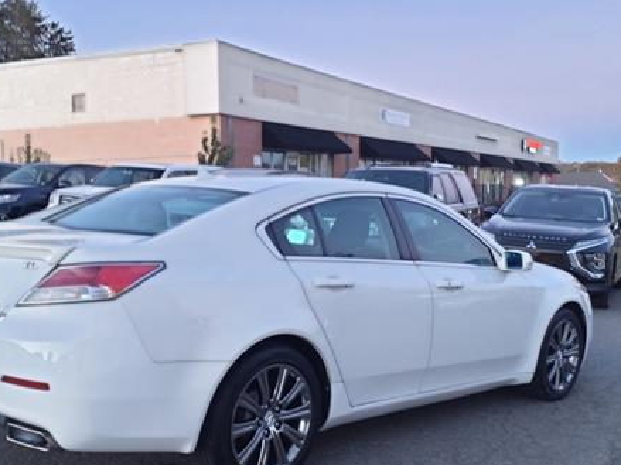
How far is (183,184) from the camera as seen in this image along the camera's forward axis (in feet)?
14.2

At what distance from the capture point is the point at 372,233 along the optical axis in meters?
4.26

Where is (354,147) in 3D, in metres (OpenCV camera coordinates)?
(2.38, -4.67, 39.23)

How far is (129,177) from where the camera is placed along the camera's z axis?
14000 mm

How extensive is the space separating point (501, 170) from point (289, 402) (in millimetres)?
65674

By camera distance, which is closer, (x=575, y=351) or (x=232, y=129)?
(x=575, y=351)

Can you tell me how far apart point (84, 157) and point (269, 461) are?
98.8 ft

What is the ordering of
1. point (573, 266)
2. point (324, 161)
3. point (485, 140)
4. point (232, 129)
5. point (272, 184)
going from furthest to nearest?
point (485, 140) → point (324, 161) → point (232, 129) → point (573, 266) → point (272, 184)

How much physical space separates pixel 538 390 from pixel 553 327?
0.48 m

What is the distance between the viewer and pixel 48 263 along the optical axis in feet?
10.3

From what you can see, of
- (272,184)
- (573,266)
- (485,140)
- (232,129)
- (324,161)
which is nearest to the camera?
(272,184)

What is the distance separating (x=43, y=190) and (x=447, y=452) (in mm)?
13562

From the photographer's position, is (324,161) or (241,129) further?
(324,161)

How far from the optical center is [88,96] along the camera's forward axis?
102 feet

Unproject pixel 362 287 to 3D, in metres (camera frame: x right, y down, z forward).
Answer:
(0.29, 0.30, 3.91)

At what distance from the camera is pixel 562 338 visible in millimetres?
5488

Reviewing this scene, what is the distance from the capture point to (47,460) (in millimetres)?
3828

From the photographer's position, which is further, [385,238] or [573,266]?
[573,266]

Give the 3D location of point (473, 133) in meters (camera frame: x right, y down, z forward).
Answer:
(13.00, -7.95, 58.12)

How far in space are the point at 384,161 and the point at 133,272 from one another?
130 ft

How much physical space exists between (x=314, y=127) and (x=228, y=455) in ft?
107

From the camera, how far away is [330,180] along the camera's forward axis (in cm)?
434

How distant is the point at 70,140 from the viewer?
31725mm
